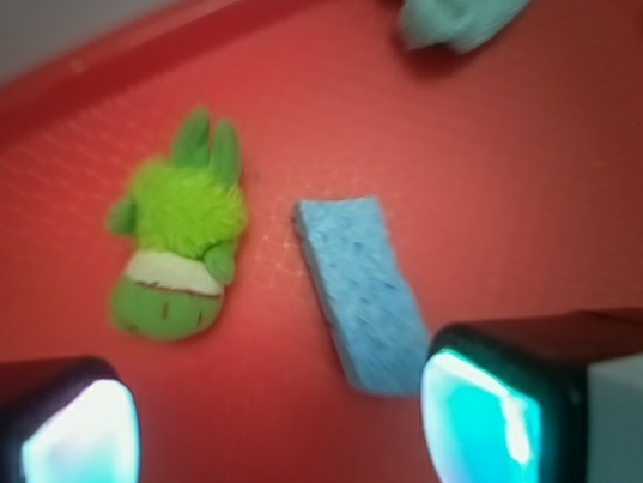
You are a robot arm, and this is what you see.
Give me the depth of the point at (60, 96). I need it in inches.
Estimated at 5.6 in.

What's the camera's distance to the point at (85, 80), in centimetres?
About 14.3 cm from the camera.

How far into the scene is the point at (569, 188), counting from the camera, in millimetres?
Looks like 160 mm.

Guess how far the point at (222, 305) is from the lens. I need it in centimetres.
The camera is 14.2 cm from the point at (222, 305).

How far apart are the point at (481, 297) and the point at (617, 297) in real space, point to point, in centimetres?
5.7 cm

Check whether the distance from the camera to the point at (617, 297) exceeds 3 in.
Yes

